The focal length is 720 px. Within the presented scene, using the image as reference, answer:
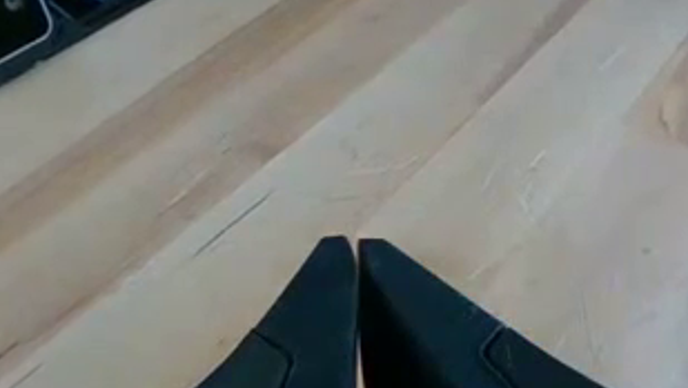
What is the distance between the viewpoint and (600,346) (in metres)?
0.18

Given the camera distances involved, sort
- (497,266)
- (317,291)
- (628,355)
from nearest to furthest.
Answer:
(317,291) → (628,355) → (497,266)

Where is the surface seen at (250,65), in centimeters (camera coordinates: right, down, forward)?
(-3.9, -5.3, 29.7)

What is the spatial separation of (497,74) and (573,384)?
0.725 ft

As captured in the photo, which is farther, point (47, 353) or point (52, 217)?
point (52, 217)

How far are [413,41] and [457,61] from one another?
2.4cm

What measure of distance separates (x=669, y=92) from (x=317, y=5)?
0.15 m

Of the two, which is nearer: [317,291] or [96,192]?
[317,291]

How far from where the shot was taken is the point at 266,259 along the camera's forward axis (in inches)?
8.41

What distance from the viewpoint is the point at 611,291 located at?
0.20 m

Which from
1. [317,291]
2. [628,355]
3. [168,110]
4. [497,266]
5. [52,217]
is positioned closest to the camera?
[317,291]

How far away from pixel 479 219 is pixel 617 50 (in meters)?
0.11

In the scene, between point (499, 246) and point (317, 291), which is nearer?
point (317, 291)

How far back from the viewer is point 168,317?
199 mm

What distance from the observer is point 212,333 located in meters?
0.19

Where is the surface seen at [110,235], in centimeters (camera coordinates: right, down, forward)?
(-7.4, 1.3, 22.6)

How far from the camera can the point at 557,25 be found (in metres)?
0.30

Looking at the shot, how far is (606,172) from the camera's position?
0.23 metres

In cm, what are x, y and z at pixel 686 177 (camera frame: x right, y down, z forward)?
(10.4, -0.5, 22.6)

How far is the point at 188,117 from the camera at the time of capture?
10.74 inches

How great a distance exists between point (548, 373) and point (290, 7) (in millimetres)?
287

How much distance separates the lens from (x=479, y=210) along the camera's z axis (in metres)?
0.22

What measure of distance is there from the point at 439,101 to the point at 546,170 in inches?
2.02
